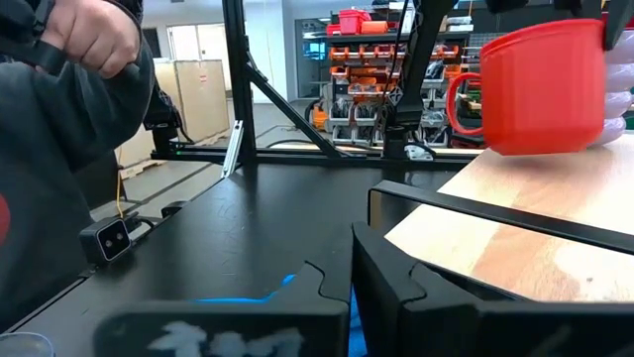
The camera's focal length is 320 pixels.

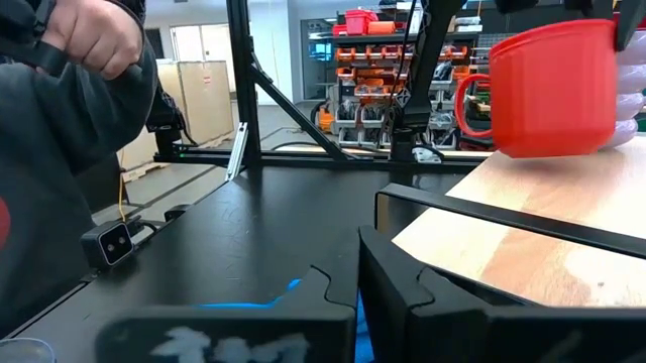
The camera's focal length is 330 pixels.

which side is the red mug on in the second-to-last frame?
right

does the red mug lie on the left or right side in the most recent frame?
right

